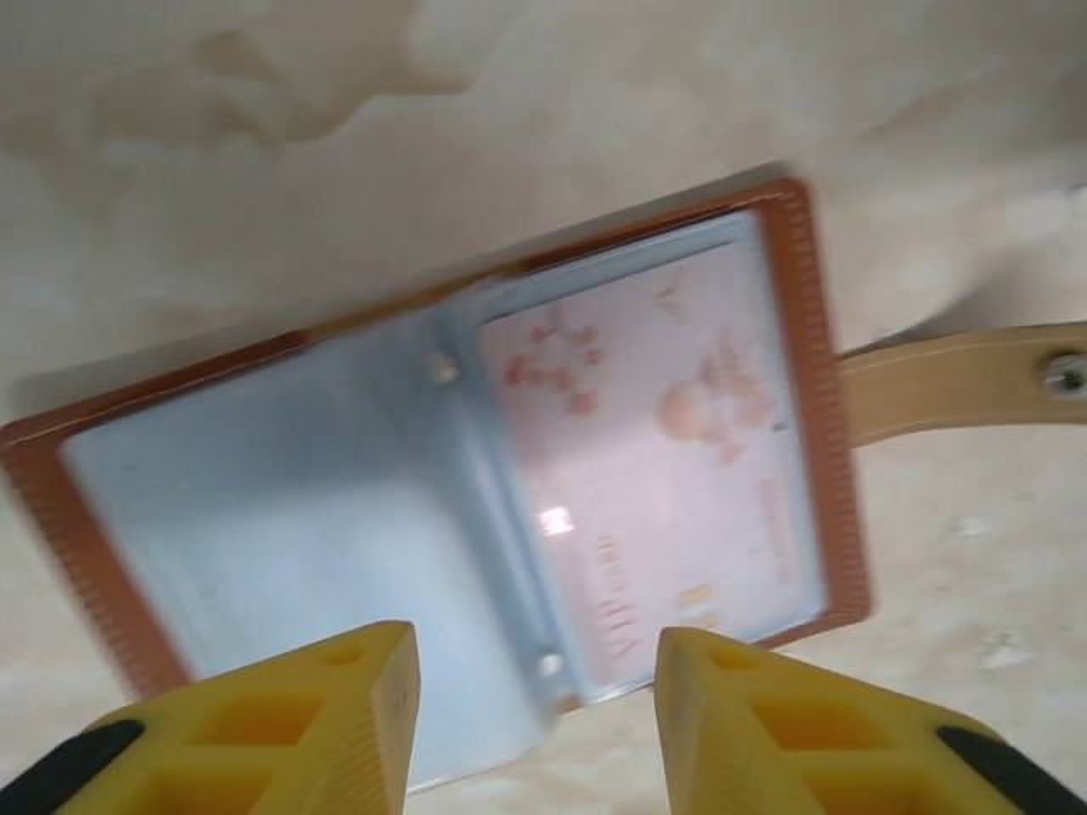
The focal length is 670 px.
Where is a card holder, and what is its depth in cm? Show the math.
Position in the image: (571, 450)
Edges: (107, 645), (837, 392)
Span in the image = √((837 - 107)² + (645 - 392)²) = 773 px
Real span ≈ 16.4 cm
Distance from the camera = focal length × real span / span in the image = 670 × 16.4 / 773 = 14.2 cm
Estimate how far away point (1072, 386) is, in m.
0.130
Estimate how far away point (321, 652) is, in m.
0.080
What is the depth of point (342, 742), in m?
0.062
